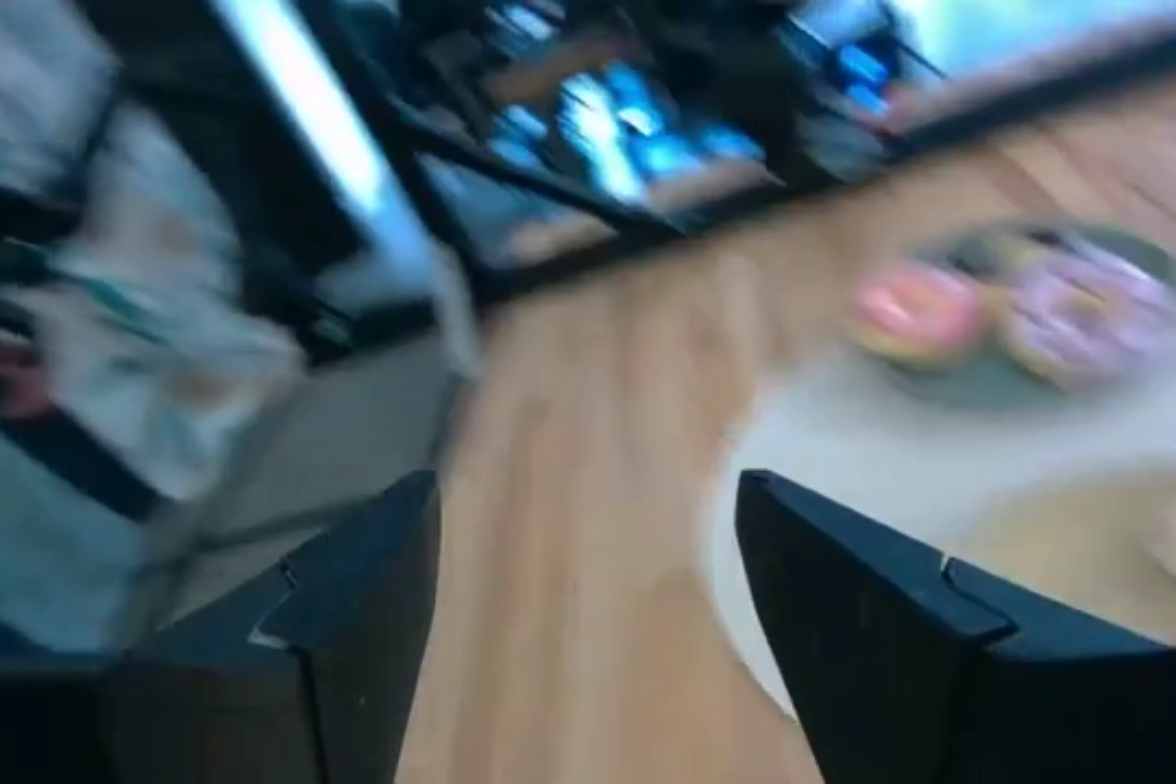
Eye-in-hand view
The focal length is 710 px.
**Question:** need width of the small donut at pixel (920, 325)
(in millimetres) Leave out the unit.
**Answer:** 84

